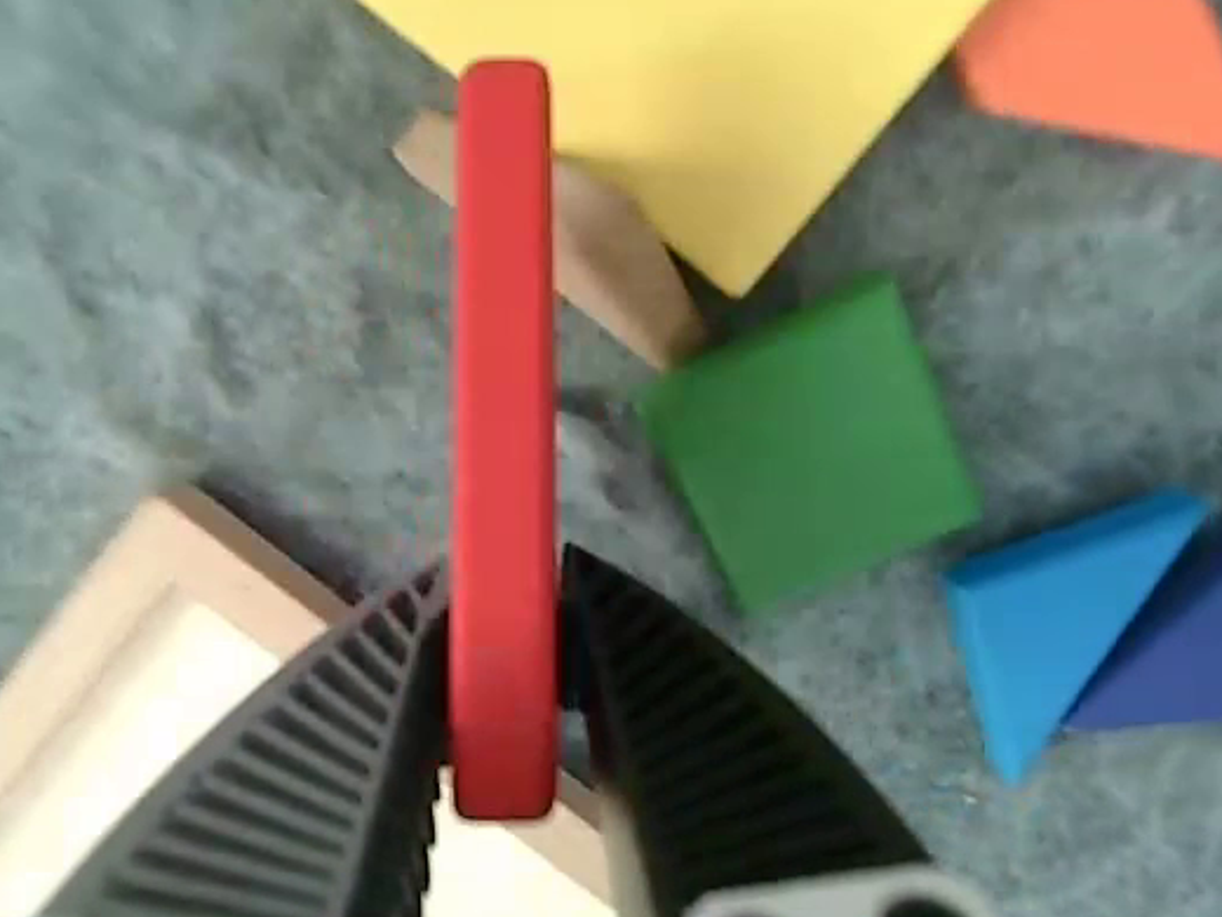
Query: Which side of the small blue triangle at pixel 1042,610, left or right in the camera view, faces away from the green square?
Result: Right.
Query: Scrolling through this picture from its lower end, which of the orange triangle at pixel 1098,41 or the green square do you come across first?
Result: The green square.
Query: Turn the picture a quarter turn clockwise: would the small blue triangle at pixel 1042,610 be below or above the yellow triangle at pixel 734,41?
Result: Below.
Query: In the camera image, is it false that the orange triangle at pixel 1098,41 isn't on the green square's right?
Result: Yes.
